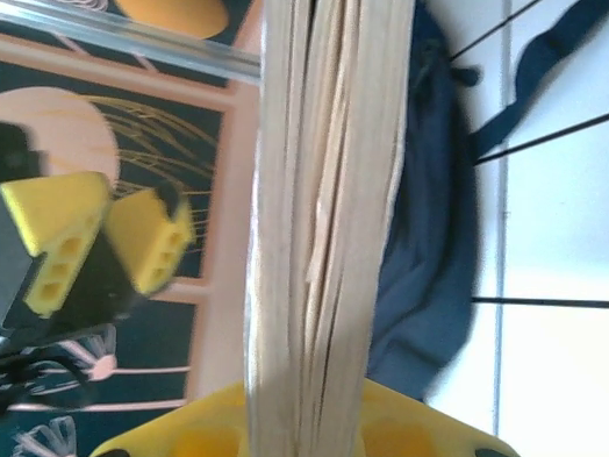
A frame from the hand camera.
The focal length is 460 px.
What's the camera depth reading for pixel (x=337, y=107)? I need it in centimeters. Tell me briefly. Somewhere near 5.3 cm.
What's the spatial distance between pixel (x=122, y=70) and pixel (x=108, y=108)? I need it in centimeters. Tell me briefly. About 7.4 cm, straight-line.
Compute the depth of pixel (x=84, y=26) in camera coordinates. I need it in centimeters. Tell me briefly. Roughly 74.6 cm from the viewpoint.
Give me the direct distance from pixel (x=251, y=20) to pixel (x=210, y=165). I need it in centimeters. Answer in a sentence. I get 25.0 cm.
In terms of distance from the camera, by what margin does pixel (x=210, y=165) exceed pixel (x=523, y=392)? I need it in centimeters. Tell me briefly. By about 54.0 cm.
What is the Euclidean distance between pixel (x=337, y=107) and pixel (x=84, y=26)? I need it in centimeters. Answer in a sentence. The distance is about 84.9 cm.
